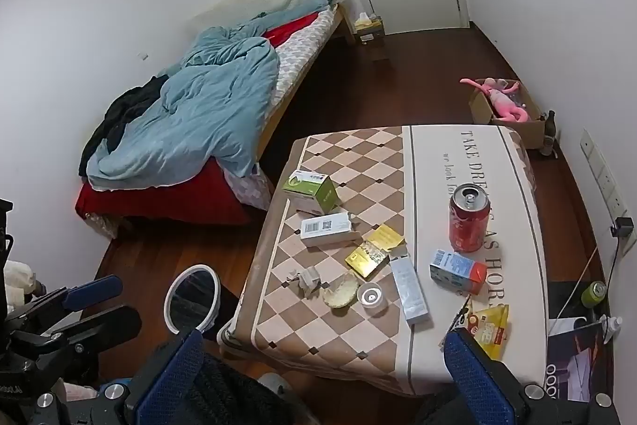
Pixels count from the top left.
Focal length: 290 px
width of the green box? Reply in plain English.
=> My estimate is 0.083 m.
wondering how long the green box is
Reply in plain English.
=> Roughly 0.118 m at its longest.
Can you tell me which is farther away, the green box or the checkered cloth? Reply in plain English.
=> The green box lies farther out.
